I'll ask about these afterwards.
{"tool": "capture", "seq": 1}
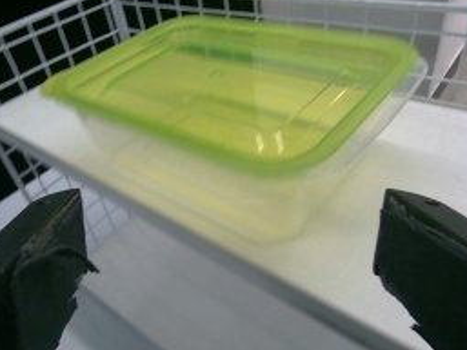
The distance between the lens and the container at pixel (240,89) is 8 in.
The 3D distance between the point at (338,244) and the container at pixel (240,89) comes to 3 in.
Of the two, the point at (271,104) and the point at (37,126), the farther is the point at (37,126).
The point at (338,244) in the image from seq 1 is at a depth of 6 in.
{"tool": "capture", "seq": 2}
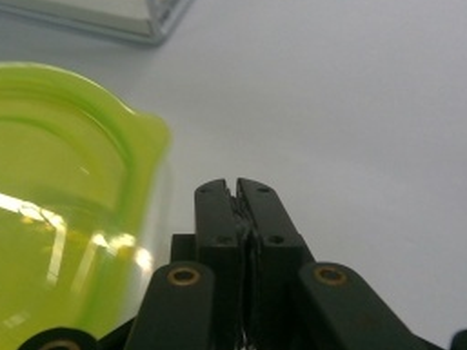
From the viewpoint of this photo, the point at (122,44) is 8 in away.
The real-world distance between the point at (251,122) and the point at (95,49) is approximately 4 in.
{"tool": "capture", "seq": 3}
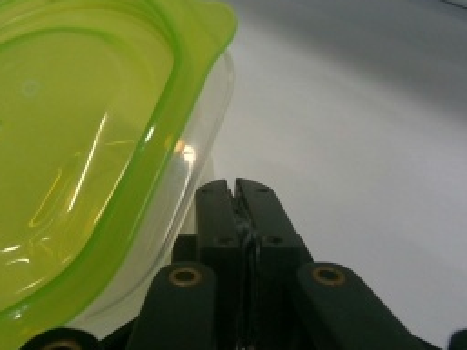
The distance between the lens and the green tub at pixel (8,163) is 6 in.
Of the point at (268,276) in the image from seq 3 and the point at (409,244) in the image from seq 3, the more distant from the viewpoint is the point at (409,244) in the image from seq 3.
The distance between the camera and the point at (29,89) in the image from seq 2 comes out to 7 in.
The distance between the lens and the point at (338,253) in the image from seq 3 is 5 in.
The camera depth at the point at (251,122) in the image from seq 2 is 7 in.
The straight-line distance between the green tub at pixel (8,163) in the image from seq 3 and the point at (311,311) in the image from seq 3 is 6 in.
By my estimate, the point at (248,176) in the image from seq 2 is 7 in from the camera.
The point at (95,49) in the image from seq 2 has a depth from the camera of 8 in.
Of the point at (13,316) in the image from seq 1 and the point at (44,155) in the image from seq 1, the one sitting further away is the point at (44,155) in the image from seq 1.
